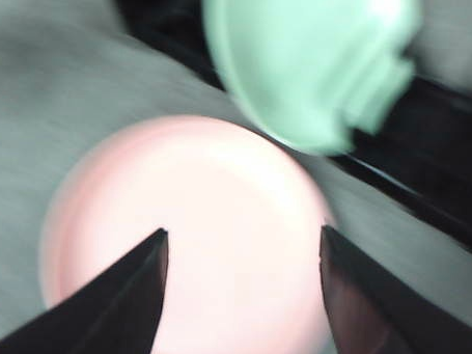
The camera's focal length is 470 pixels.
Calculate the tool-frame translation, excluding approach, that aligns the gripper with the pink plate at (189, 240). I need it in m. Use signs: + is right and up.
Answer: (-0.042, -0.140)
